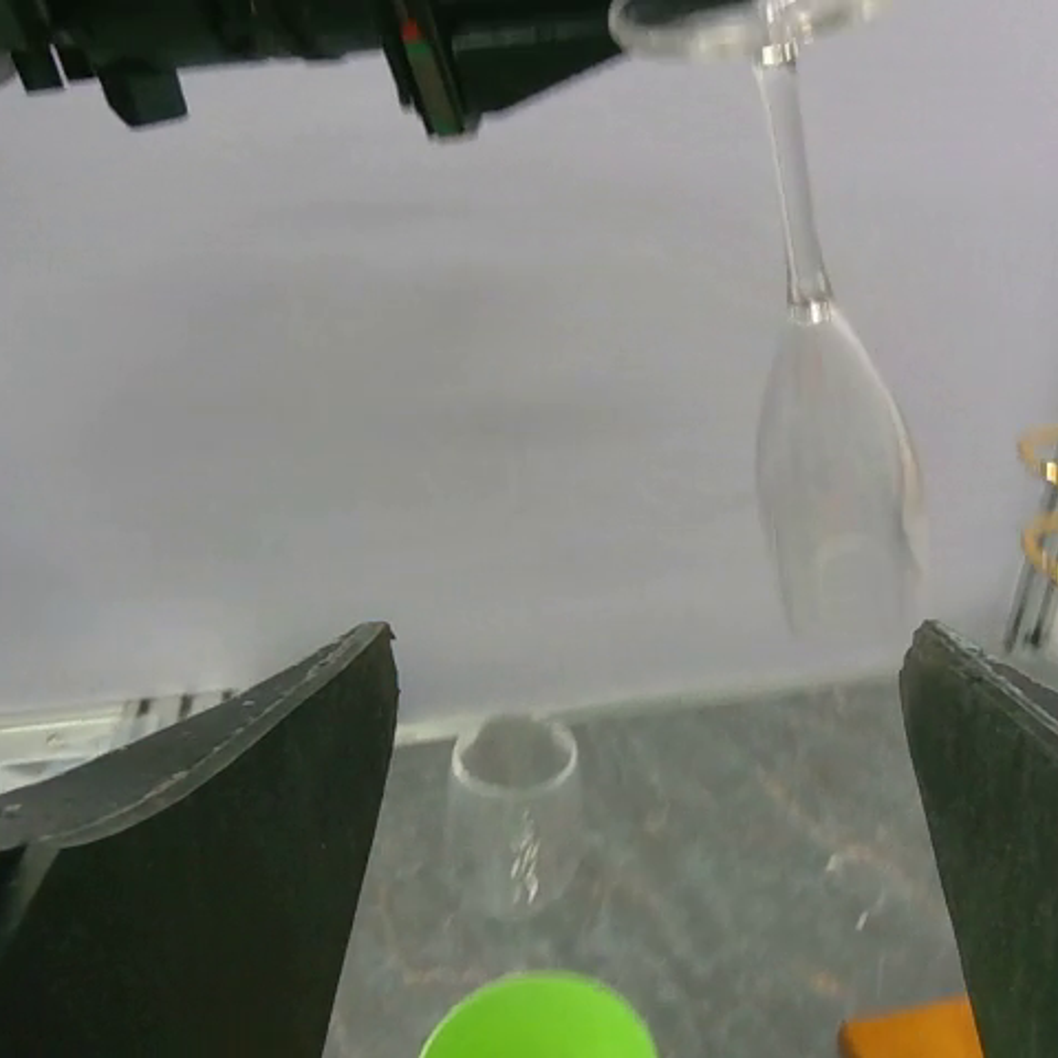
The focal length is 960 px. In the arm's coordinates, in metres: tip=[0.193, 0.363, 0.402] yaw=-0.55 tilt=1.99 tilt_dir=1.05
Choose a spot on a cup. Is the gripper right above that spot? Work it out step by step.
Cup: pixel (536, 1015)
Spot straight below the gripper: below the image
Error right in the image: about -0.028 m
Error up in the image: about 0.111 m
Image right, in the arm's axes = (cos(yaw), sin(yaw)) = (cos(-0.55), sin(-0.55)) = (0.853, -0.523)
Image up, in the arm's axes = (-sin(yaw), cos(yaw)) = (0.523, 0.853)
Move = error right * image right + error up * image up = -0.028 * (0.853, -0.523) + 0.111 * (0.523, 0.853) = (0.034, 0.109) m
Target = tip + move = (0.193, 0.363) + (0.034, 0.109) = (0.227, 0.472) m
Distance to move = sqrt(0.034^2 + 0.109^2) = 0.114 m
Lined up (within 0.02 m)? 0.114 >= 0.02, so no
